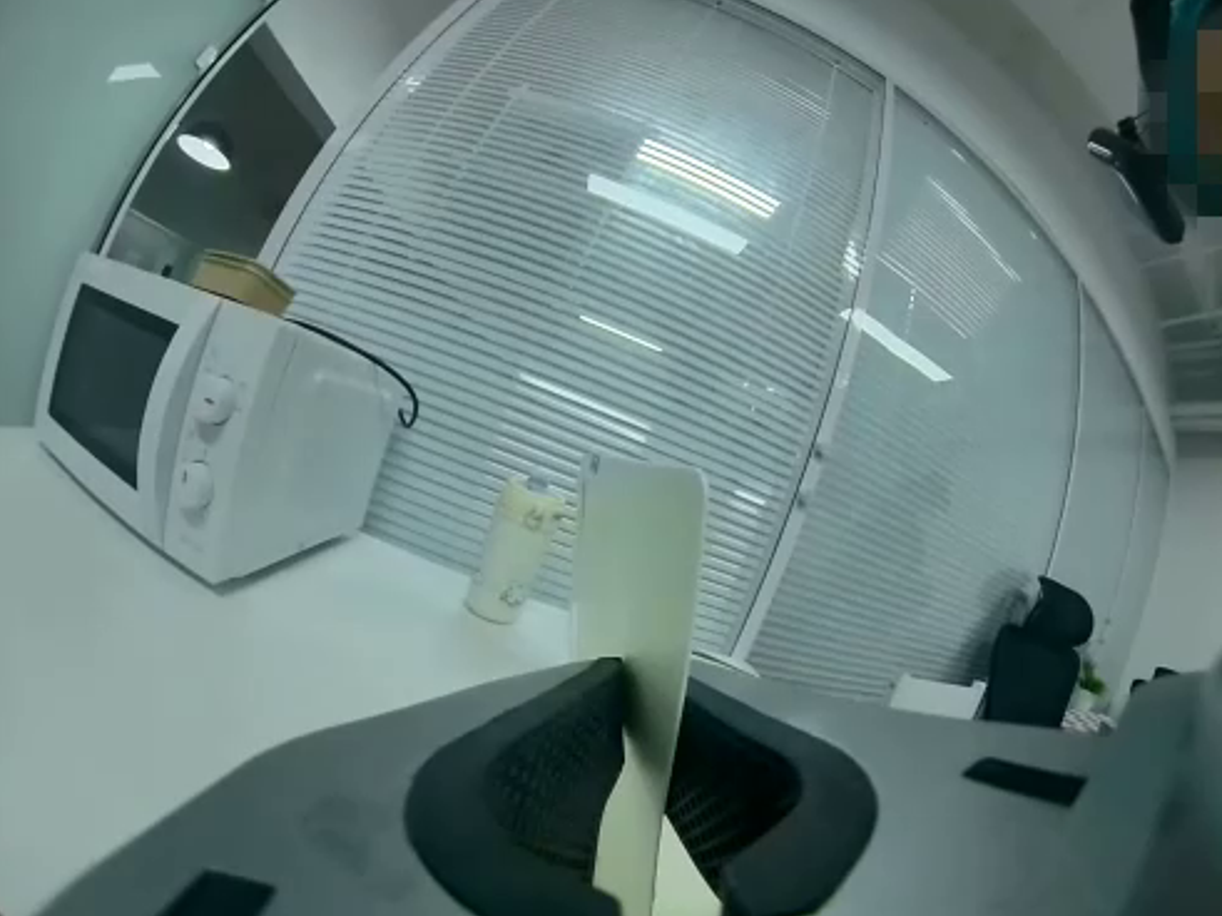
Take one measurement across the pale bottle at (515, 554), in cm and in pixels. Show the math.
Actual span ≈ 7.5 cm
Edges: (487, 540), (540, 567)
Span in pixels = √((540 - 487)² + (567 - 540)²) = 59 px
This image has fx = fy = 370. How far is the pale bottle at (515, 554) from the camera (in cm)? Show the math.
Depth = focal length · actual span / span in pixels = 370 · 7.5 / 59 = 47.0 cm
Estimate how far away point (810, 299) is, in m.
0.65
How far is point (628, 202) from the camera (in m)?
0.60
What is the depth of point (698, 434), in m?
0.64
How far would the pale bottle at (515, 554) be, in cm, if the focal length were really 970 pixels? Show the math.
Depth = focal length · actual span / span in pixels = 970 · 7.5 / 59 = 123.3 cm
